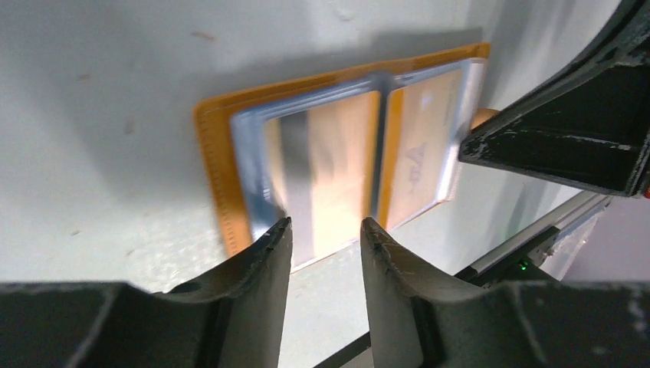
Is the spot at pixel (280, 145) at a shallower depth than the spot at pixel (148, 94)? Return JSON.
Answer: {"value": false}
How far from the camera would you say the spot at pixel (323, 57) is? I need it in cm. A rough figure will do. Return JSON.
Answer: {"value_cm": 13}
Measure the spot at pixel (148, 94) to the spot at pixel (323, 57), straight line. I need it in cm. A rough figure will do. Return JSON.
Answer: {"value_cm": 7}
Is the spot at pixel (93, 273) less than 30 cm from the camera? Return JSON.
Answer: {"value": true}
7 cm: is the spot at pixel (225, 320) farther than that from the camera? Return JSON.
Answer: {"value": false}
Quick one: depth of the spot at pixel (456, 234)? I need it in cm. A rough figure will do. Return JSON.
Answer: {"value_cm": 28}
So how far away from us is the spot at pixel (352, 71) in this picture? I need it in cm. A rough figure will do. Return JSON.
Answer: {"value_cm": 14}
